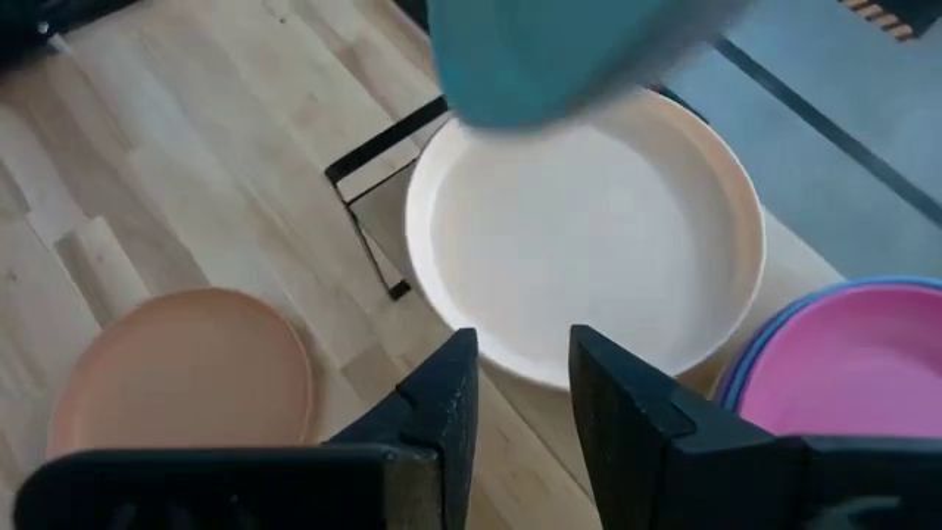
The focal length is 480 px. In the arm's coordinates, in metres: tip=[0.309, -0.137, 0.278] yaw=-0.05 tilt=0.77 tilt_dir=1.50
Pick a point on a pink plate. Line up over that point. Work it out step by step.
Pink plate: pixel (845, 377)
Going straight down, the gripper lands at: (485, 435)
Gap right in the picture ~ 0.164 m
Gap up in the picture ~ 0.014 m
Picture right, in the arm's axes = (cos(yaw), sin(yaw)) = (cos(-0.05), sin(-0.05)) = (0.999, -0.050)
Picture up, in the arm's axes = (-sin(yaw), cos(yaw)) = (0.050, 0.999)
Move = gap right * picture right + gap up * picture up = 0.164 * (0.999, -0.050) + 0.014 * (0.050, 0.999) = (0.165, 0.006) m
Target = tip + move = (0.309, -0.137) + (0.165, 0.006) = (0.474, -0.131) m
Length of the move = sqrt(0.165**2 + 0.006**2) = 0.165 m
Lined up before the move (within 0.02 m)? 0.165 >= 0.02, so no
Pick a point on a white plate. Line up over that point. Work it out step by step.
White plate: pixel (583, 223)
Going straight down, the gripper lands at: (485, 435)
Gap right in the picture ~ 0.053 m
Gap up in the picture ~ 0.109 m
Picture right, in the arm's axes = (cos(yaw), sin(yaw)) = (cos(-0.05), sin(-0.05)) = (0.999, -0.050)
Picture up, in the arm's axes = (-sin(yaw), cos(yaw)) = (0.050, 0.999)
Move = gap right * picture right + gap up * picture up = 0.053 * (0.999, -0.050) + 0.109 * (0.050, 0.999) = (0.058, 0.106) m
Target = tip + move = (0.309, -0.137) + (0.058, 0.106) = (0.367, -0.031) m
Length of the move = sqrt(0.058**2 + 0.106**2) = 0.121 m
Lined up before the move (within 0.02 m)? 0.121 >= 0.02, so no
